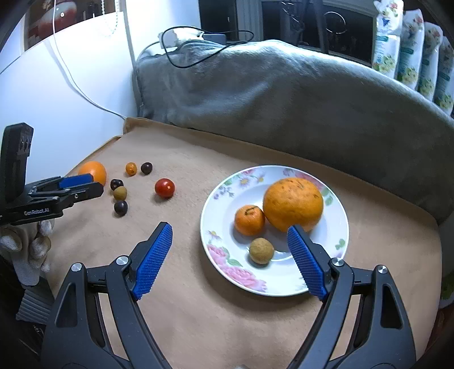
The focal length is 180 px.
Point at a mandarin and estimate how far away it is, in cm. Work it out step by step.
Position in the image: (250, 220)
Edge pixels: (234, 218), (265, 222)
Size in pixels = √((265 - 234)² + (222 - 218)²) = 31 px
True size ≈ 3.6 cm
Distance from the camera = focal length × true size / size in pixels = 180 × 3.6 / 31 = 20.9 cm
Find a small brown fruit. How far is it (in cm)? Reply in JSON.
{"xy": [261, 250], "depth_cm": 17.0}
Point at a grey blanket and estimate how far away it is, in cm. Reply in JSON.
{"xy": [284, 99], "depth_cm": 22.3}
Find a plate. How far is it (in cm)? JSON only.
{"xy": [218, 204], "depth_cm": 22.1}
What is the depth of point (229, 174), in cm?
28.7
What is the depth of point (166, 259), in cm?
19.2
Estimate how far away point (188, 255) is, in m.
0.196
